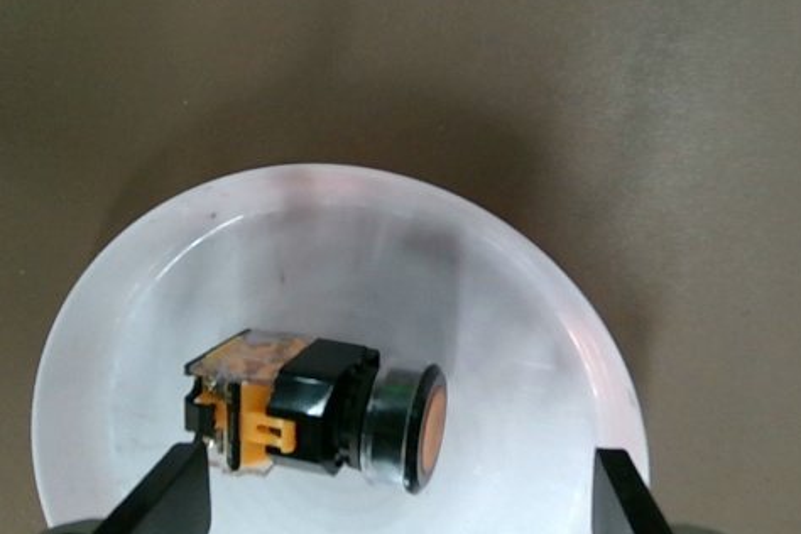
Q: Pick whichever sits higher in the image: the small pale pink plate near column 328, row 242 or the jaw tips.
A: the small pale pink plate near column 328, row 242
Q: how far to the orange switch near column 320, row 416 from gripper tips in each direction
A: 2.3 cm to the left, then 0.9 cm up, then 0.8 cm forward
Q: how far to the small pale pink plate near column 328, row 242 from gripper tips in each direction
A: 2.6 cm to the left, then 5.0 cm up, then 4.0 cm forward
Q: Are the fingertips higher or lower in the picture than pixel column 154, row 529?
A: higher
